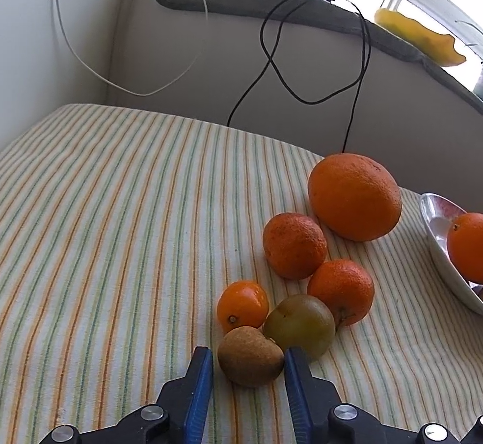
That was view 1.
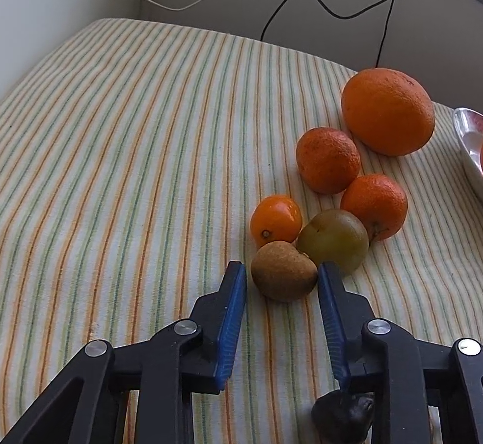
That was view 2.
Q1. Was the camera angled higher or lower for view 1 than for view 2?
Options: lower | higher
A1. higher

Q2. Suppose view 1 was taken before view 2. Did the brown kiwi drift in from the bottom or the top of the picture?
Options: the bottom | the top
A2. the bottom

